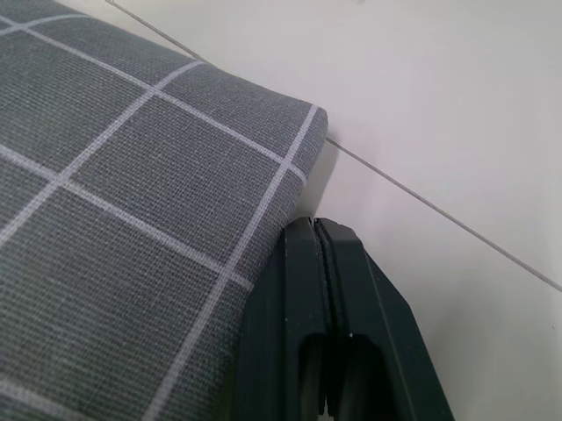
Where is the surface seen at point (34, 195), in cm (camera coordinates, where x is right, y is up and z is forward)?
(-5.0, 0.3, 7.1)

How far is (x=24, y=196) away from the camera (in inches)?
2.77

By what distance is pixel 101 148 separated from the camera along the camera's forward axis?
8.0 centimetres

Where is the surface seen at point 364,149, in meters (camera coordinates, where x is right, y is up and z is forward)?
(0.033, 0.022, 0.129)

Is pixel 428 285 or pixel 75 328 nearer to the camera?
pixel 75 328

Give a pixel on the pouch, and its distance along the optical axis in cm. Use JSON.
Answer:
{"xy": [133, 174], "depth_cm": 7.9}

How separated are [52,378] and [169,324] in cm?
2.1

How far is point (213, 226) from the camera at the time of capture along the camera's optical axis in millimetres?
78

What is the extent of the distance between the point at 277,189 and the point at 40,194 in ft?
0.172

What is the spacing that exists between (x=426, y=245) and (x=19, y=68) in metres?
0.125

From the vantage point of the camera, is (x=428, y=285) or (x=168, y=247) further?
(x=428, y=285)

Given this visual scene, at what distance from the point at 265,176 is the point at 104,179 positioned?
0.123 feet

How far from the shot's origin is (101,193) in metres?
0.075

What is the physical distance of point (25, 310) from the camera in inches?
2.42

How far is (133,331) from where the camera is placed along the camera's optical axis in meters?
0.065

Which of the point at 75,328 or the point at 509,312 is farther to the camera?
the point at 509,312

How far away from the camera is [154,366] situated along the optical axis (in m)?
0.063

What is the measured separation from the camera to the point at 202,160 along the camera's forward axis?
3.37 inches
